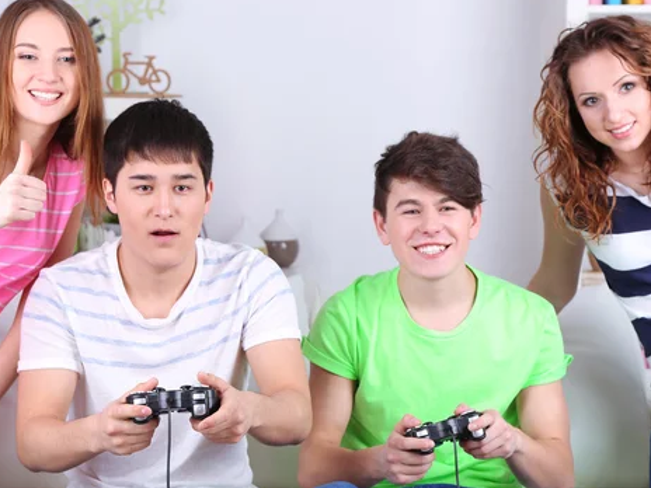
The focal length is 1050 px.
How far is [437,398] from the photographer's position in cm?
179

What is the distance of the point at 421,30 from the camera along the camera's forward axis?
3.31 m

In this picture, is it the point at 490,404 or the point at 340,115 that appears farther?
the point at 340,115

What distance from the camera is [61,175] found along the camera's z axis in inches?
80.5

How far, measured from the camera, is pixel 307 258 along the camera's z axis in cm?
342

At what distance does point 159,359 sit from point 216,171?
1.71 metres

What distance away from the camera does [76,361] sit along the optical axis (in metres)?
1.72

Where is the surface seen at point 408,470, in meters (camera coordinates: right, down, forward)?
(0.12, 0.34, 1.57)

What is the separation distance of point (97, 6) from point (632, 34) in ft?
5.90

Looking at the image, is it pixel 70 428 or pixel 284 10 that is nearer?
pixel 70 428

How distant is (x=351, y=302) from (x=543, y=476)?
1.43ft

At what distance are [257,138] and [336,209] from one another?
340mm

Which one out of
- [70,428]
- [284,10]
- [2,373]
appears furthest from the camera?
[284,10]

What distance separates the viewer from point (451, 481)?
176 cm

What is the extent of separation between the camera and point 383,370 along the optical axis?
1.80m

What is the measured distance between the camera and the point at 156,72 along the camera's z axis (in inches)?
124

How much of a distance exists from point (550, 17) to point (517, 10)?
0.39 feet

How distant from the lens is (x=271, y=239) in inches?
126

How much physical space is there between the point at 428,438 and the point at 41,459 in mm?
596

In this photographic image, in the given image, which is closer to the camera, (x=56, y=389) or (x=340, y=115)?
(x=56, y=389)

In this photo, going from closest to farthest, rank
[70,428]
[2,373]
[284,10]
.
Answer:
[70,428], [2,373], [284,10]

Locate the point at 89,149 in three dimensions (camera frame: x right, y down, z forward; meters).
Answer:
(-0.44, -0.18, 1.97)

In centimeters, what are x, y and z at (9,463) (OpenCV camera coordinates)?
(-62, 43, 205)
